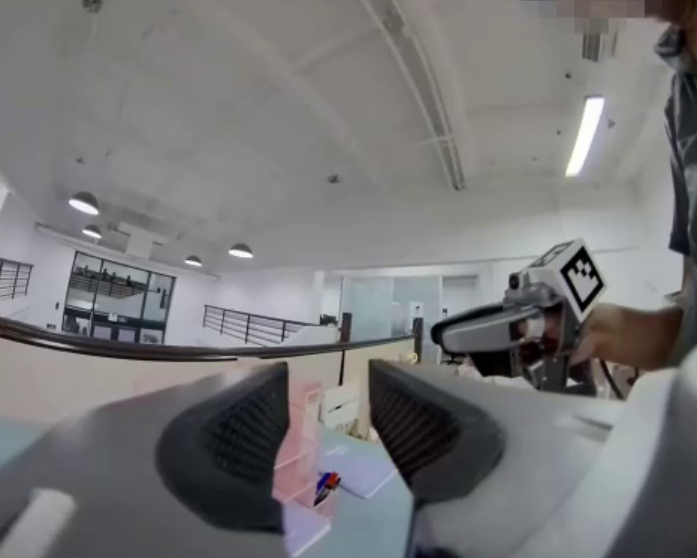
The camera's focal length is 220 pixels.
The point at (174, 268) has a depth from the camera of 548 centimetres.
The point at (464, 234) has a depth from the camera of 335 centimetres.
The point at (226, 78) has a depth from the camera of 177 centimetres.
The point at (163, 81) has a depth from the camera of 157 centimetres.
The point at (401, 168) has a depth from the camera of 339 centimetres.
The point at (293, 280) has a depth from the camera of 523 centimetres.
